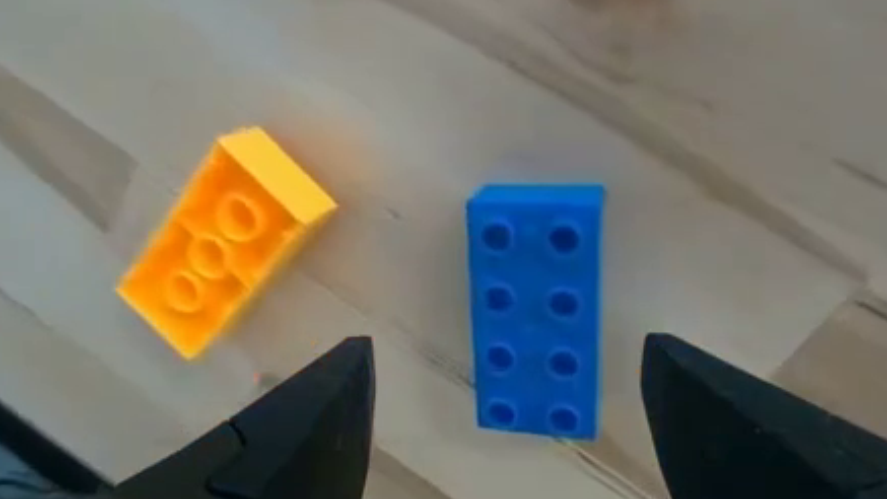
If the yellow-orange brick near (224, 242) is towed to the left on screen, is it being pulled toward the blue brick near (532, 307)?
No
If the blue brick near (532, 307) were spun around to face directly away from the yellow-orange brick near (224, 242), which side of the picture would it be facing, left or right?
Right
